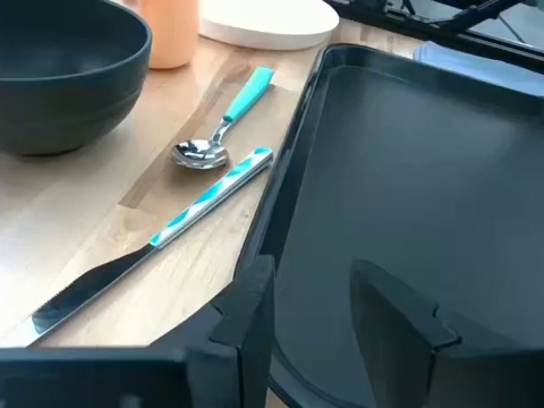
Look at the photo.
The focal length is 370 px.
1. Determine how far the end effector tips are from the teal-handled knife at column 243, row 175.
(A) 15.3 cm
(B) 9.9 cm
A
